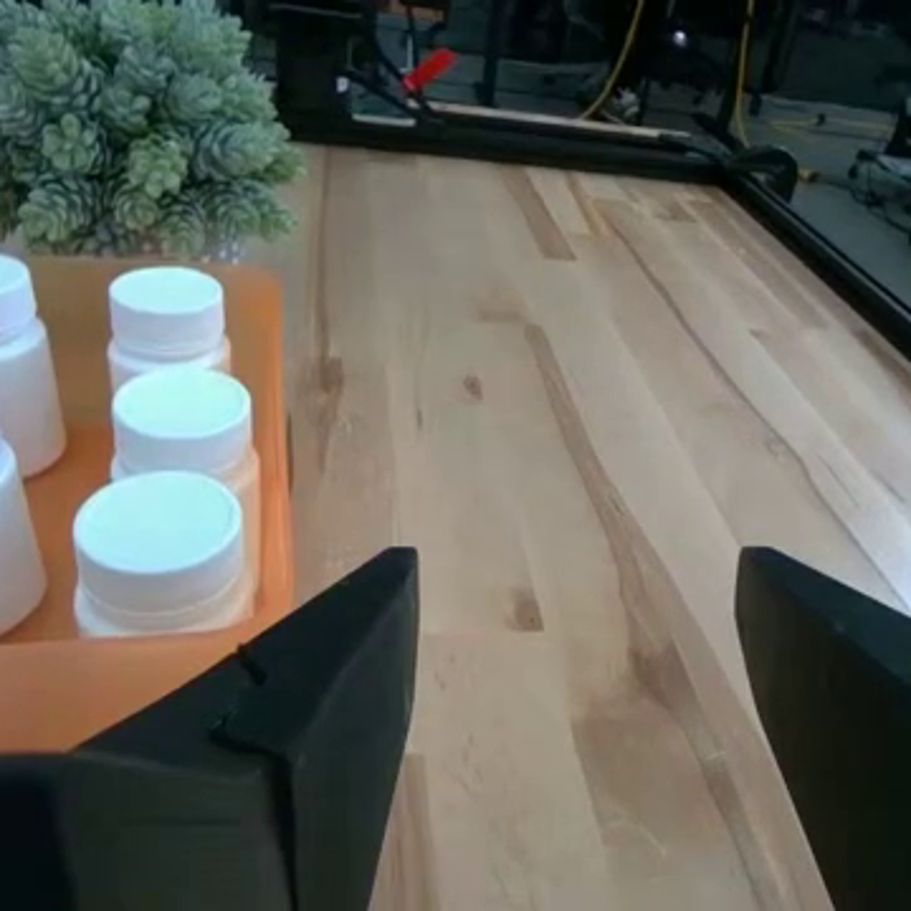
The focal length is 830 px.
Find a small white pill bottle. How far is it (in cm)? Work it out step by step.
Position in the image: (165, 299)
Opposite edges: (111, 332), (224, 316)
Span in the image = sqrt((224 - 111)^2 + (332 - 316)^2) = 114 px
True span: about 3.1 cm
Depth = focal length * true span / span in the image = 830 * 3.1 / 114 = 22.6 cm
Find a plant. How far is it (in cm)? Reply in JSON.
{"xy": [105, 148], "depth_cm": 31.3}
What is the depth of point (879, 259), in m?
3.348
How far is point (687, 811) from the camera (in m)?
0.229
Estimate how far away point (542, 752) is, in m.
0.237
